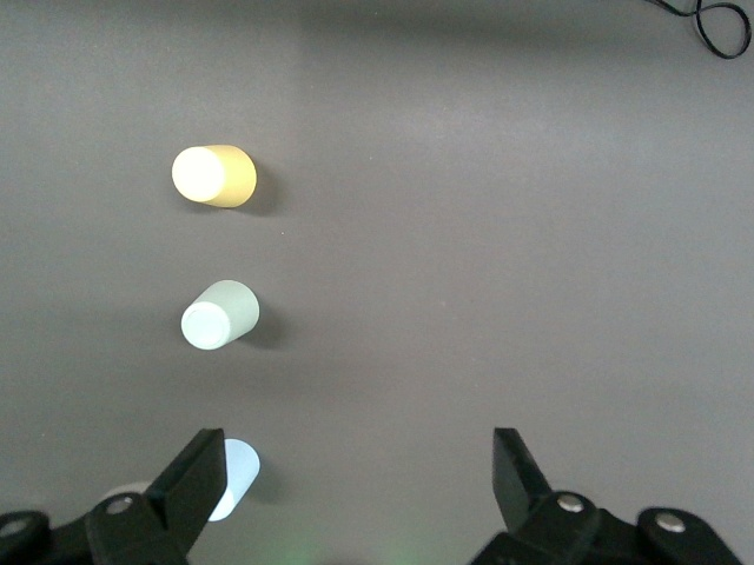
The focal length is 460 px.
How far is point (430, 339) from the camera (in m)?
0.601
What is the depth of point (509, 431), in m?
0.146
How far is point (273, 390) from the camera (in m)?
0.616
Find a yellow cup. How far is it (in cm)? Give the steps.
Pixel: (216, 175)
Endpoints: (214, 145), (214, 205)
Apparent size = 205 - 145 = 60 px
Real size ~ 6.4 cm
Distance = focal length * real size / apparent size = 460 * 6.4 / 60 = 49.1 cm
